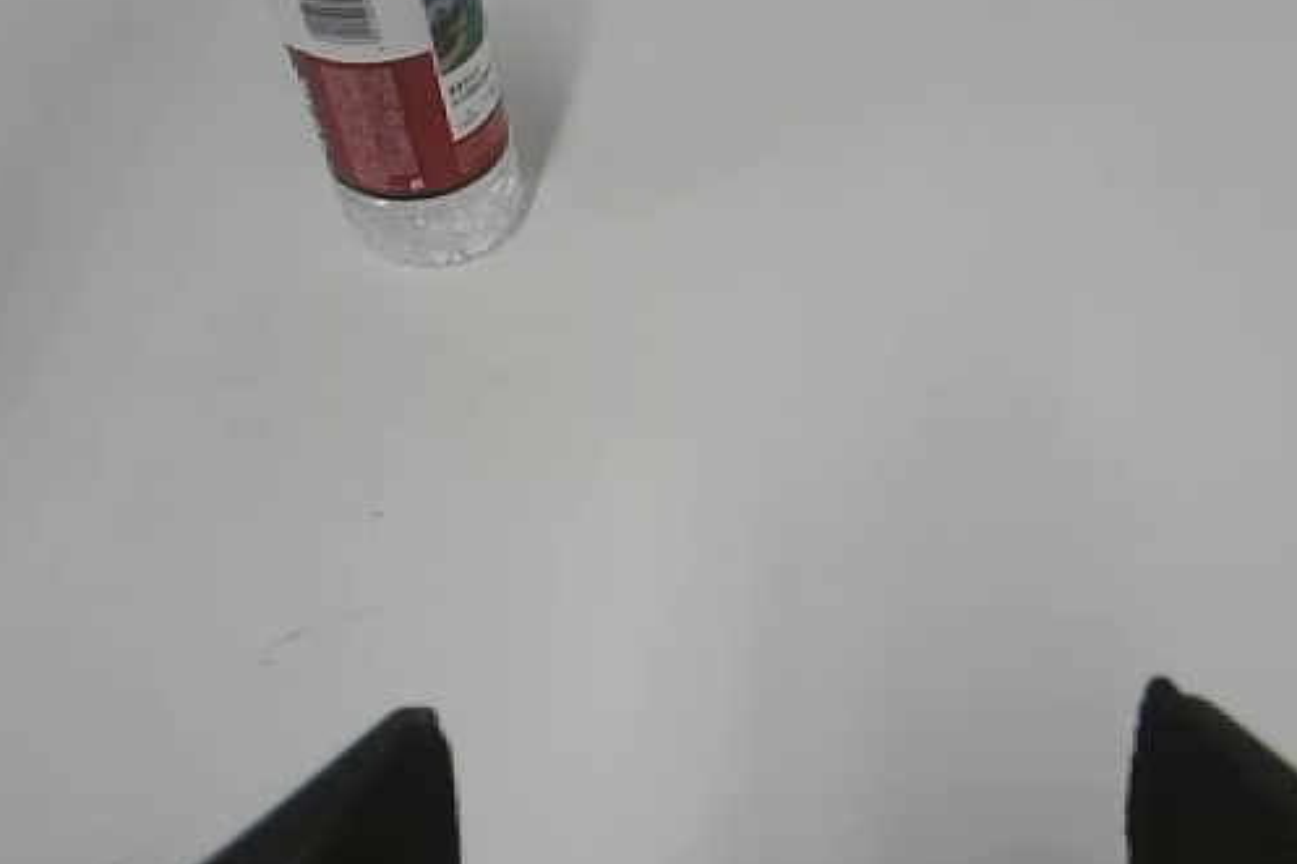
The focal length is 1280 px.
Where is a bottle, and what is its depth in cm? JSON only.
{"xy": [379, 16], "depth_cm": 37.9}
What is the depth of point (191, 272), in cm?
45.8
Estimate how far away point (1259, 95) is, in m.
0.535
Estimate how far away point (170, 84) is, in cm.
51.7
